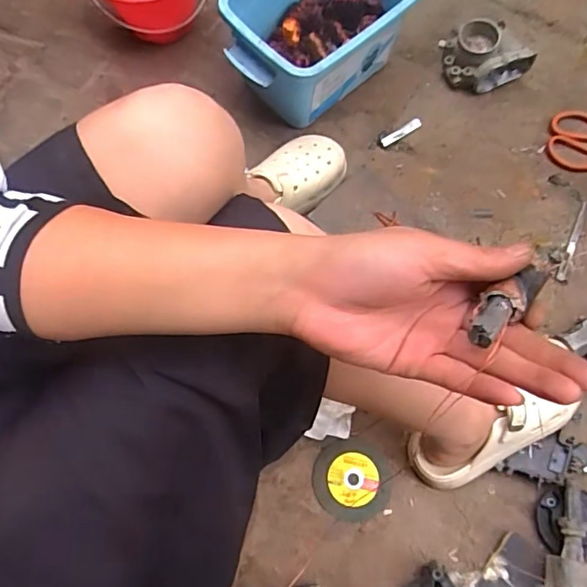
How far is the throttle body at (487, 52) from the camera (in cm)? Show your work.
Edges: (441, 55), (537, 55)
Real size ≈ 15.1 cm
Apparent size = 537 − 441 = 96 px
Focal length ≈ 530 px
Distance = focal length × real size ÷ apparent size = 530 × 15.1 ÷ 96 = 83.4 cm
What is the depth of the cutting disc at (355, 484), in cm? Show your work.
Edges: (351, 437), (351, 522)
Real size ≈ 11.2 cm
Apparent size = 522 − 437 = 85 px
Distance = focal length × real size ÷ apparent size = 530 × 11.2 ÷ 85 = 69.8 cm
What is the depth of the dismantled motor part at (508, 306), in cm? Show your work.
Edges: (468, 338), (546, 270)
Real size ≈ 5.2 cm
Apparent size = √((546 − 468)² + (338 − 270)²) = 103 px
Distance = focal length × real size ÷ apparent size = 530 × 5.2 ÷ 103 = 26.8 cm
